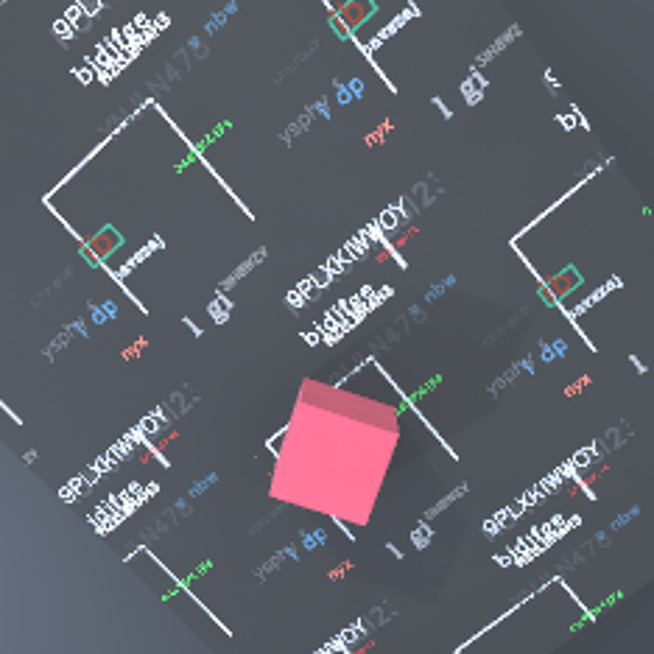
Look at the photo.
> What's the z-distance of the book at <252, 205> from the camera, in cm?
26.2 cm
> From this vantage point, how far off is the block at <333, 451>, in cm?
24.8 cm
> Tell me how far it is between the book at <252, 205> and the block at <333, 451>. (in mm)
64 mm
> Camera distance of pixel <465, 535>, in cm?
27.8 cm
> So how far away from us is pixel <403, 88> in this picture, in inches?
10.1 in
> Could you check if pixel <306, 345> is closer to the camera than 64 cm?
yes
